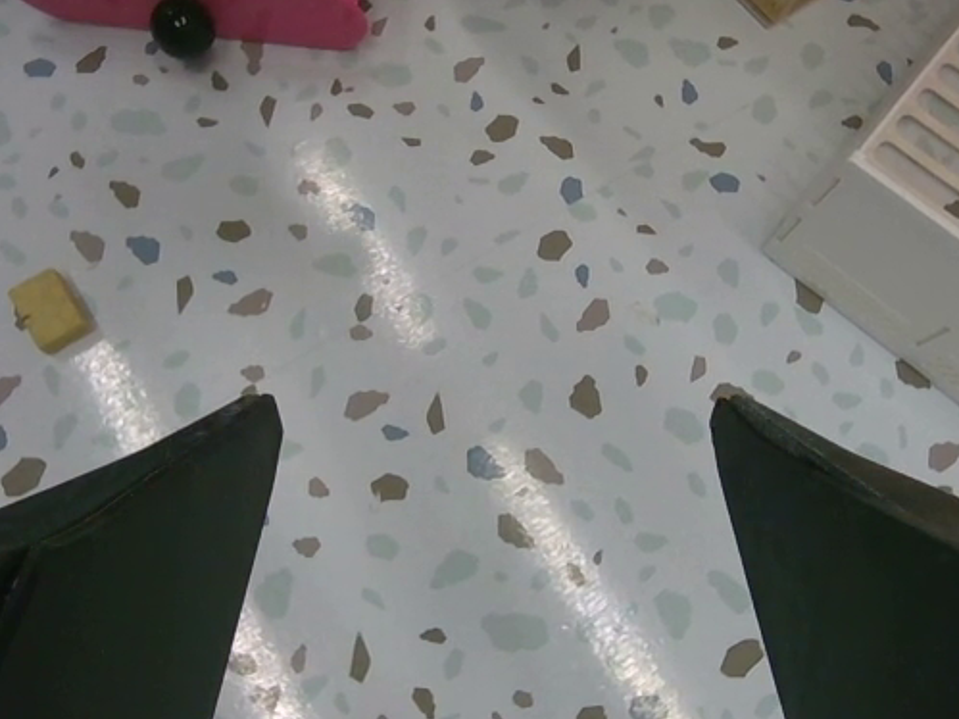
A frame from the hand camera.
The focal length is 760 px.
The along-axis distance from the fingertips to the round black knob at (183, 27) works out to 0.259 metres.
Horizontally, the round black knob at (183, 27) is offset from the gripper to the left.
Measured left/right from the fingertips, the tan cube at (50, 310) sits 0.198 metres to the left.
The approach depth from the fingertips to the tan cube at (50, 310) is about 0.135 metres.
